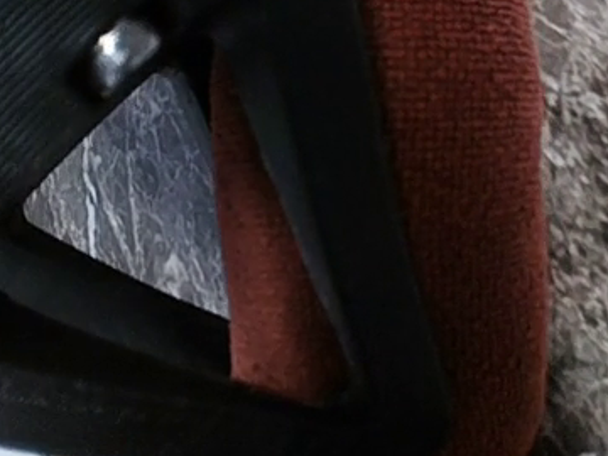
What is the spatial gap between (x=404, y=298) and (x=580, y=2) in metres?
0.06

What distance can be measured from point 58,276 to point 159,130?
0.269 ft

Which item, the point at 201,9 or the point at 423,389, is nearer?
the point at 201,9

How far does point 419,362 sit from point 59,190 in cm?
17.7

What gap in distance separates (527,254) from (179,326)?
55 millimetres

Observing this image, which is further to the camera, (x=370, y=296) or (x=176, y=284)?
(x=176, y=284)

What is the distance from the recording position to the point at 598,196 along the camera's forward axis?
0.09 metres

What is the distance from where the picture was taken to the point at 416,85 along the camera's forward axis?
0.07 meters

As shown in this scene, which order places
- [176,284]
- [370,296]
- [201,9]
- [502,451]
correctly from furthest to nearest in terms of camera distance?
[176,284], [502,451], [370,296], [201,9]

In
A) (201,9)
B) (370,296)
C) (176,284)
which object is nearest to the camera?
(201,9)

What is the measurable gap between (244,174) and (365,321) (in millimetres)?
25

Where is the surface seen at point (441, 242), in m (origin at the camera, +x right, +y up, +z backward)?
(0.018, -0.002, -0.073)

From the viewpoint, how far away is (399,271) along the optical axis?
6.2cm

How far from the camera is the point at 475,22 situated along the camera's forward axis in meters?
0.07

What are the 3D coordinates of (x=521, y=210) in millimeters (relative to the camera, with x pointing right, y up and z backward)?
(30, 2, -75)

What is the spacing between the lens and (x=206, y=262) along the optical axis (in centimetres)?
15.8

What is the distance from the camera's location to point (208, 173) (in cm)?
15.0

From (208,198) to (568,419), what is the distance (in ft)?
0.34

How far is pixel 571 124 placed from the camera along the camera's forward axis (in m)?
0.09

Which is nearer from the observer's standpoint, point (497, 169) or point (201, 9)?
point (201, 9)

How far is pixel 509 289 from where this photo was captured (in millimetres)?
77

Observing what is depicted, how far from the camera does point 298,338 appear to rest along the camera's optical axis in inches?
2.95

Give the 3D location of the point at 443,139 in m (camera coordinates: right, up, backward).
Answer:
(0.017, 0.011, -0.070)
